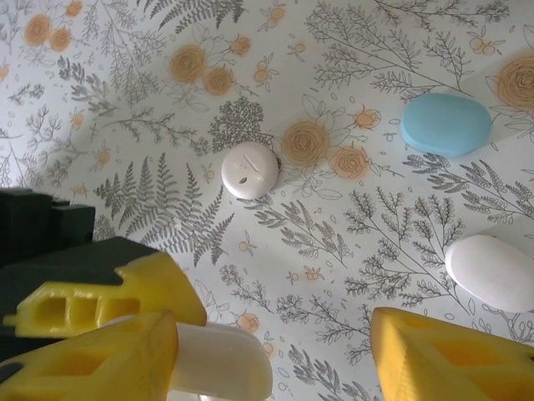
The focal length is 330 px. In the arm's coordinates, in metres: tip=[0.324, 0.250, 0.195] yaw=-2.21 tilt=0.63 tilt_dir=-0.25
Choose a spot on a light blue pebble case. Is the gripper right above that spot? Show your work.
Light blue pebble case: at (446, 124)
Spot straight below the gripper: (330, 273)
Error right in the picture ≈ 0.088 m
Error up in the picture ≈ 0.106 m
Picture right, in the arm's axes = (cos(yaw), sin(yaw)) = (cos(-2.21), sin(-2.21)) = (-0.597, -0.803)
Picture up, in the arm's axes = (-sin(yaw), cos(yaw)) = (0.803, -0.597)
Move = error right × picture right + error up × picture up = 0.088 × (-0.597, -0.803) + 0.106 × (0.803, -0.597) = (0.033, -0.134) m
Target = tip + move = (0.324, 0.250) + (0.033, -0.134) = (0.357, 0.116) m
Distance to move = √(0.033² + (-0.134)²) = 0.138 m
Lined up (within 0.02 m)? 0.138 ≥ 0.02, so no
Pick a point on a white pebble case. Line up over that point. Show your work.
White pebble case: at (492, 272)
Spot straight below the gripper: (330, 273)
Error right in the picture ≈ 0.108 m
Error up in the picture ≈ 0.003 m
Picture right, in the arm's axes = (cos(yaw), sin(yaw)) = (cos(-2.21), sin(-2.21)) = (-0.597, -0.803)
Picture up, in the arm's axes = (-sin(yaw), cos(yaw)) = (0.803, -0.597)
Move = error right × picture right + error up × picture up = 0.108 × (-0.597, -0.803) + 0.003 × (0.803, -0.597) = (-0.062, -0.089) m
Target = tip + move = (0.324, 0.250) + (-0.062, -0.089) = (0.262, 0.161) m
Distance to move = √((-0.062)² + (-0.089)²) = 0.108 m
Lined up before the move (within 0.02 m)? 0.108 ≥ 0.02, so no
